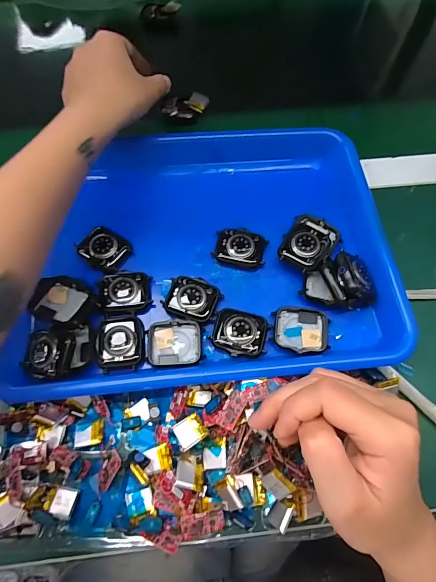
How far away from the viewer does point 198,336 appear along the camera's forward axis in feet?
0.97

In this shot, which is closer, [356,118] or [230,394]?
[230,394]

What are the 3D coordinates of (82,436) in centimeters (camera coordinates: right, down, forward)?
(-10.4, 11.1, 27.8)

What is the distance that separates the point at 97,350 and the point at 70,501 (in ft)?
0.35

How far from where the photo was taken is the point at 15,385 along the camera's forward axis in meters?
0.27

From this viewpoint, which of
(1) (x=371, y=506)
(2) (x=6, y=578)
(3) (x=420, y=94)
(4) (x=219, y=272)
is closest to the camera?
(1) (x=371, y=506)

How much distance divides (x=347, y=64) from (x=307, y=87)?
0.20 m

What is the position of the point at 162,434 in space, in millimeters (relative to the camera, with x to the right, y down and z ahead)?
(-42, 108, 275)

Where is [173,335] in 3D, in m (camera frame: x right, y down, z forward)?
(-0.037, 0.037, 0.301)

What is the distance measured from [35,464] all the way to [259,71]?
185.5cm

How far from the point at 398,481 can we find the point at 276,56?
1.94 meters

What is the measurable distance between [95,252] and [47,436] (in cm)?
15.2

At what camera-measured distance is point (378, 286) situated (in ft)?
1.02

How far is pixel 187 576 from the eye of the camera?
0.36m

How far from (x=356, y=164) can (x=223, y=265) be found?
0.549 feet

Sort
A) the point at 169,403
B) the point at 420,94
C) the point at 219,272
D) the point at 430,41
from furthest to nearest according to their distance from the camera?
the point at 420,94
the point at 430,41
the point at 219,272
the point at 169,403

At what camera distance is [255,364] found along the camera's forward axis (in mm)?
292

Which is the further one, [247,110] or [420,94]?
[247,110]

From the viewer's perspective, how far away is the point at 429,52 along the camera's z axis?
4.593 ft

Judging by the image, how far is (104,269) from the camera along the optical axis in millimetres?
320

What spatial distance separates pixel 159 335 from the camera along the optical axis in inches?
11.78

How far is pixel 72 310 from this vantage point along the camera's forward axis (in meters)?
0.28

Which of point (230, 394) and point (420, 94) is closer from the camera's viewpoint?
point (230, 394)
